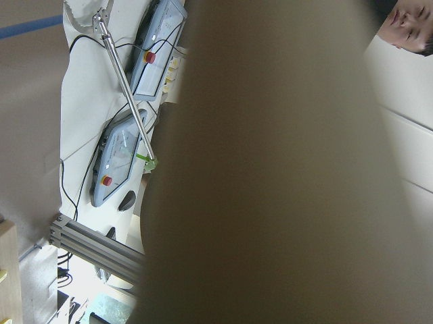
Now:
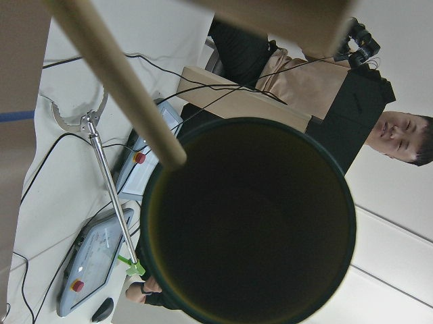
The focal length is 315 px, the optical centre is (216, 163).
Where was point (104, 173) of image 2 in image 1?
[119, 75]
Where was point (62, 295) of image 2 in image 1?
[94, 189]
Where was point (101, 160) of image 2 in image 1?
[114, 61]
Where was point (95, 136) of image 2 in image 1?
[108, 36]
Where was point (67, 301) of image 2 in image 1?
[99, 194]
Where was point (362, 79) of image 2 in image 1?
out of view
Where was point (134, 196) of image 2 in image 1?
[147, 97]
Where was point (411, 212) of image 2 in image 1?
[412, 100]
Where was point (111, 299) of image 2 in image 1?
[133, 191]
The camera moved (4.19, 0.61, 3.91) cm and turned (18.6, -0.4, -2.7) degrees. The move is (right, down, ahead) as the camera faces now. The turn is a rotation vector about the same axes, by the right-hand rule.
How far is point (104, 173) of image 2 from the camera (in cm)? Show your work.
In image 1: (119, 75)
Lens distortion: small
With the camera's turn undone = (119, 75) rotated by (-18.6, 0.4, 2.7) degrees = (127, 175)
Parallax in x = 127 - 104 = 23 px
Pixels from centre = 127 - 216 = -89 px
Depth = (focal length * move right - pixels from centre * move ahead) / parallax = (315 * 4.19 - (-89) * 3.91) / 23 = (1319.85 - (-347.99)) / 23 = 1667.84 / 23 = 72.5 cm
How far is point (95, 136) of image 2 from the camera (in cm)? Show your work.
In image 1: (108, 36)
Lens distortion: small
With the camera's turn undone = (108, 36) rotated by (-18.6, 0.4, 2.7) degrees = (122, 140)
Parallax in x = 122 - 95 = 27 px
Pixels from centre = 122 - 216 = -94 px
Depth = (focal length * move right - pixels from centre * move ahead) / parallax = (315 * 4.19 - (-94) * 3.91) / 27 = (1319.85 - (-367.54)) / 27 = 1687.39 / 27 = 62.5 cm
